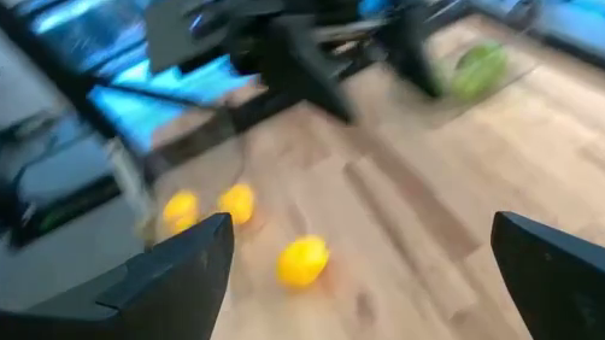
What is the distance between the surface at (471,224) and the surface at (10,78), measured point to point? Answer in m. 3.790 m.
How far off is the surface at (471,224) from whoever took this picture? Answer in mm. 464 mm.
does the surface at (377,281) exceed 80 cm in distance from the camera No.
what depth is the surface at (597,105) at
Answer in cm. 51.1 cm.
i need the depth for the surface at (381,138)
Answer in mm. 627 mm.
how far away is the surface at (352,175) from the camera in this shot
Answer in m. 0.595 m.
